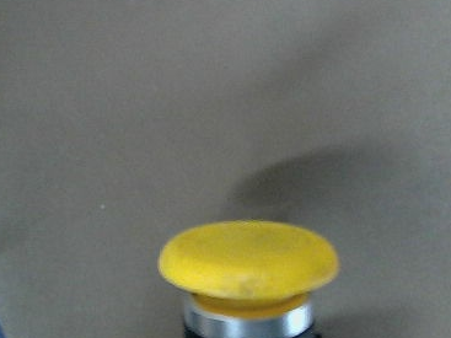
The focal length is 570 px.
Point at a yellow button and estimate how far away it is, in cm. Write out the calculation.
Location: (254, 264)
Opposite edges: (164, 276), (334, 252)
Span in pixels = √((334 - 164)² + (276 - 252)²) = 172 px
Real span ≈ 4.1 cm
Distance from the camera = focal length × real span / span in pixels = 570 × 4.1 / 172 = 13.6 cm
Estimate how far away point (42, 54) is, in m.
0.153
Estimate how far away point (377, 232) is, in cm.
16.4
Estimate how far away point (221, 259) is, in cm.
12.7
